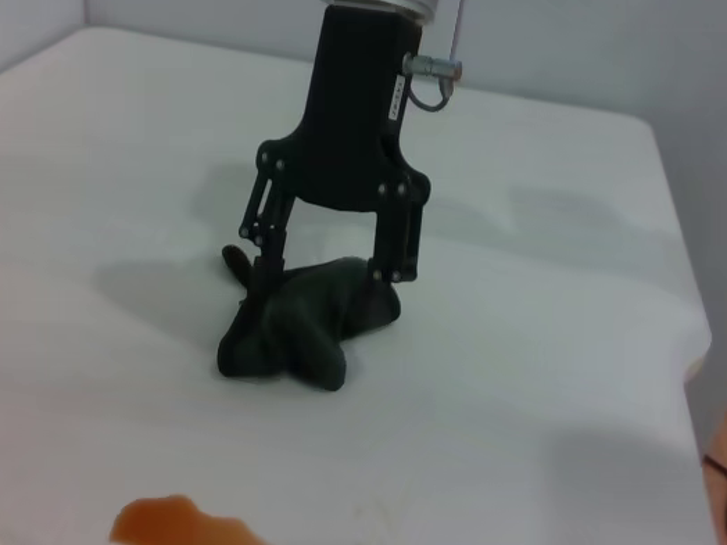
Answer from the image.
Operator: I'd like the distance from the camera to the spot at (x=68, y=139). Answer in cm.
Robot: About 66.5 centimetres.
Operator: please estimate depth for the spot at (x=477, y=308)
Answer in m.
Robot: About 0.532 metres.
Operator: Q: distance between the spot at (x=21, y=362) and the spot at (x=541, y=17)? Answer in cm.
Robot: About 60.1 centimetres.
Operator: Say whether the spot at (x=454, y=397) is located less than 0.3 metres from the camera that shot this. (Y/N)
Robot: N.
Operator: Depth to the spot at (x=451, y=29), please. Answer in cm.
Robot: About 85.2 centimetres.
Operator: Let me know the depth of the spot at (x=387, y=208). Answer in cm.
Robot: About 43.2 centimetres.
